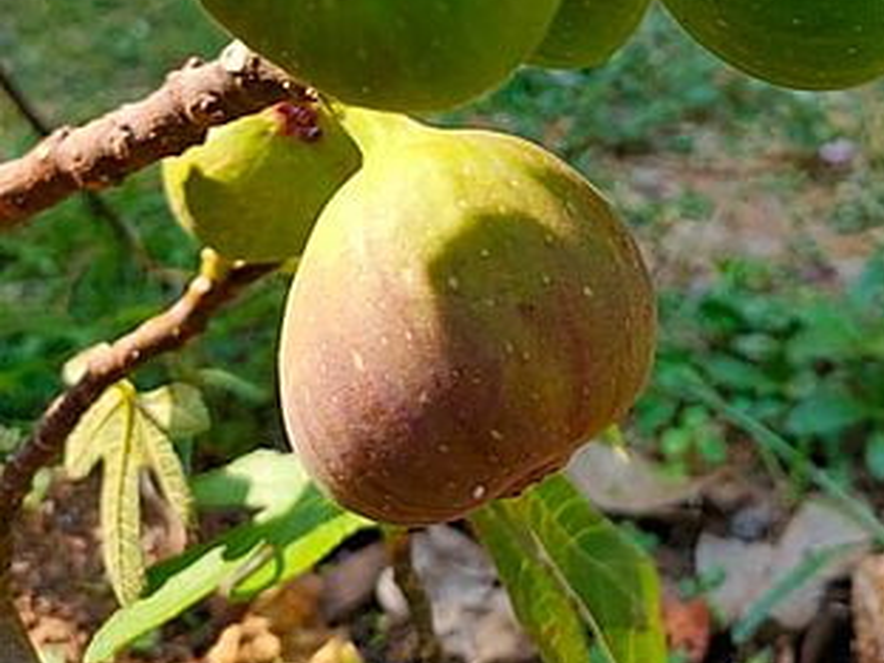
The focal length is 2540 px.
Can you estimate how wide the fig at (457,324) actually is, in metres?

Approximately 0.044 meters.

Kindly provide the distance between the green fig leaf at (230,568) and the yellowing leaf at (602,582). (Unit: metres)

Approximately 0.065 meters.

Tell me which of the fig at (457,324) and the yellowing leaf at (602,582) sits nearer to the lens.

The fig.

